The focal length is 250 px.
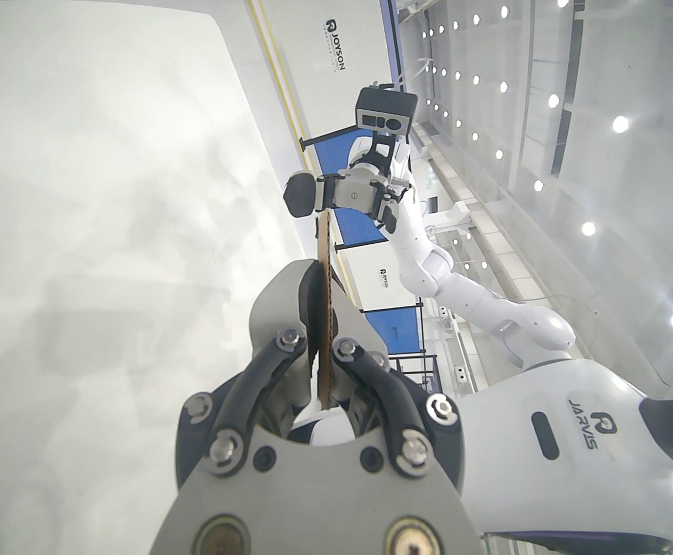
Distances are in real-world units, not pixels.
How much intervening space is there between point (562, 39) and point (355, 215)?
12.782 ft

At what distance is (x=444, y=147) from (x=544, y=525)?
26.438ft

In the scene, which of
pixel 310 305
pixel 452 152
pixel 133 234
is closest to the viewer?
pixel 310 305

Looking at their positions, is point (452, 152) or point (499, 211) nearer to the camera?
point (499, 211)

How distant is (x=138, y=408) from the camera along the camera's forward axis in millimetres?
229

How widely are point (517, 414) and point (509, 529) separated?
17.1 cm

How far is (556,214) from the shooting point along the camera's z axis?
4127mm

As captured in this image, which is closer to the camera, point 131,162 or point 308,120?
point 131,162

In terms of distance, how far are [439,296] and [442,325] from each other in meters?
5.650

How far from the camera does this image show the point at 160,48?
0.296 meters

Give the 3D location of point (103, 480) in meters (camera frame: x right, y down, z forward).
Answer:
(-0.179, 0.163, 0.187)

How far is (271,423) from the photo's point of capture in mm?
78

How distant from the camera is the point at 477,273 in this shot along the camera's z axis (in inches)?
227.44

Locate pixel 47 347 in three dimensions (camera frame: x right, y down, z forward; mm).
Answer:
(-200, 47, 169)

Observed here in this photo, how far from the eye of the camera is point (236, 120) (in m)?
0.468

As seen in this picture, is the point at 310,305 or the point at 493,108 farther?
the point at 493,108

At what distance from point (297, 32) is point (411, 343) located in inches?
187.05

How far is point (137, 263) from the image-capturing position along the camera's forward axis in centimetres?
24.9

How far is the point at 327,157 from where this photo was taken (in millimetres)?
3028

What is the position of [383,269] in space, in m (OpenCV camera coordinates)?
(0.971, -0.203, 3.984)

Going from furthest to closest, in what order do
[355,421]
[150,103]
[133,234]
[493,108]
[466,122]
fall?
[466,122]
[493,108]
[150,103]
[133,234]
[355,421]

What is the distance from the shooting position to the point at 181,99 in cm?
33.1

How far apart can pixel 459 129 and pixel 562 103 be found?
9.484 feet
